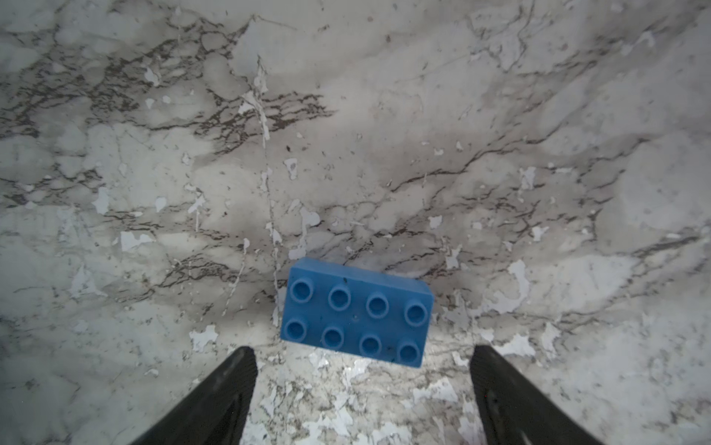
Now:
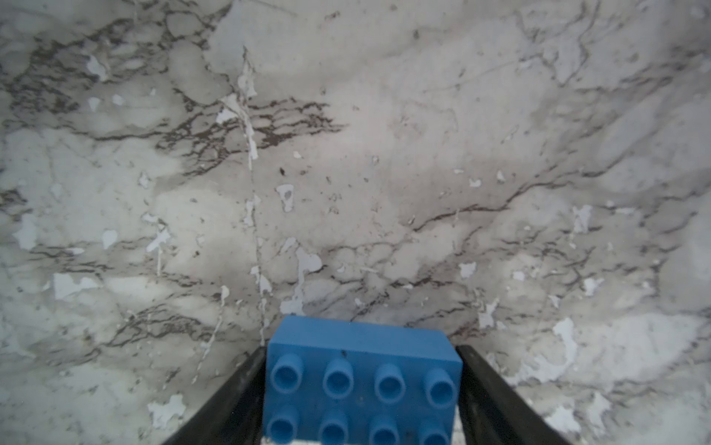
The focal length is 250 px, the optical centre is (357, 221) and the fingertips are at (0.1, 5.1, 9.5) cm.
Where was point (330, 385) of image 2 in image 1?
[333, 301]
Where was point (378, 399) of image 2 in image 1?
[368, 314]
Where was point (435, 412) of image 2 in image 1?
[410, 329]
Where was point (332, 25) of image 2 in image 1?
[323, 35]
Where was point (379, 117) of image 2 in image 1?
[361, 103]
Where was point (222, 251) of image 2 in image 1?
[244, 211]
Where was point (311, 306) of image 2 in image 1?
[313, 253]
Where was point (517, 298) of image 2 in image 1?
[477, 244]
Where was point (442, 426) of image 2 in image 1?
[415, 341]
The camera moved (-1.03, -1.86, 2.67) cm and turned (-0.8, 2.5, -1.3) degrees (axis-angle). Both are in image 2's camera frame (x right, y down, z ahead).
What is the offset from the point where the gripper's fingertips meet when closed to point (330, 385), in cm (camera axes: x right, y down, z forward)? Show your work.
Same point in image 1: (333, 301)
Lens distortion: small
Corrected for the turn = (333, 301) rotated by (0.8, -2.5, 1.3) degrees = (320, 297)
Parallax in y = 297 − 385 = -88 px
Pixels from centre = 297 − 221 = 76 px
Depth = (focal length × move down − pixels from centre × move ahead) / parallax = (250 × (-1.86) − 76 × 2.67) / (-88) = (-465 − 202.92) / (-88) = -667.92 / (-88) = 7.6 cm
Right of the camera ≈ -0.8 cm
Down from the camera ≈ 4.6 cm
Offset = (right, down, depth) − fingertips = (-0.8, 4.6, 7.6) − (0.1, 5.1, 9.5) = (-0.9, -0.5, -1.9) cm
Would the fingertips close on that exact spot? maybe
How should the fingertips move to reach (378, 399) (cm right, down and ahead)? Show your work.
Same point in image 1: (368, 314)
Lens distortion: small
Corrected for the turn = (368, 314) rotated by (0.8, -2.5, 1.3) degrees = (355, 310)
Parallax in y = 310 − 399 = -89 px
Pixels from centre = 310 − 221 = 89 px
Depth = (focal length × move down − pixels from centre × move ahead) / parallax = (250 × (-1.86) − 89 × 2.67) / (-89) = (-465 − 237.63) / (-89) = -702.63 / (-89) = 7.9 cm
Right of the camera ≈ 0.7 cm
Down from the camera ≈ 5.3 cm
Offset = (right, down, depth) − fingertips = (0.7, 5.3, 7.9) − (0.1, 5.1, 9.5) = (0.6, 0.2, -1.6) cm
Would the fingertips close on that exact spot? yes
